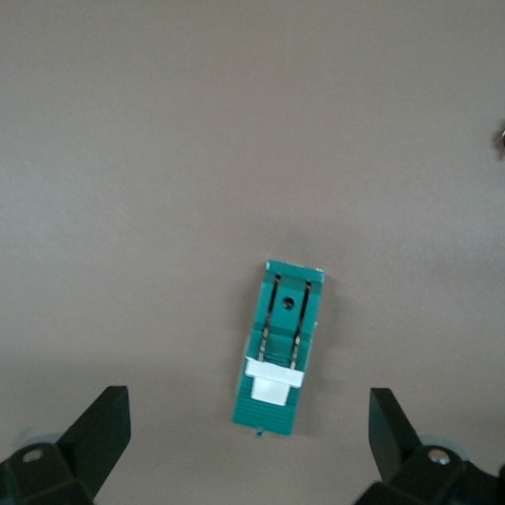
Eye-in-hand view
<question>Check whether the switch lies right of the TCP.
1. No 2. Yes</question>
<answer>2. Yes</answer>
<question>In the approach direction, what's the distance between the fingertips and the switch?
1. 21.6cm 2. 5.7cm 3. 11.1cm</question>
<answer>3. 11.1cm</answer>
